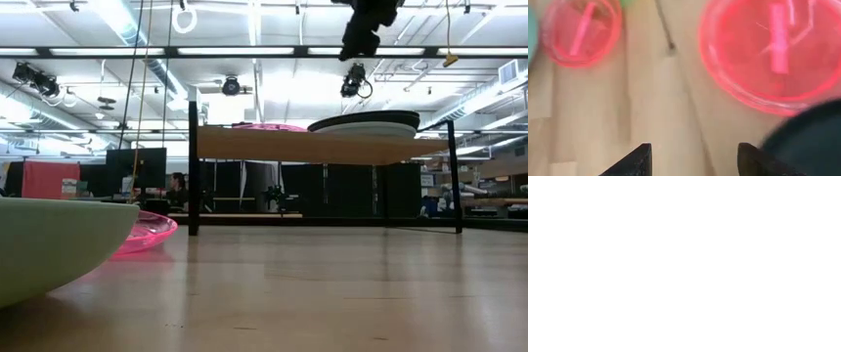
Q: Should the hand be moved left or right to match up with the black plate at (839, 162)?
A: right
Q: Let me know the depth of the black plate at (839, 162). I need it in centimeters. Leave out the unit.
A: 18.7
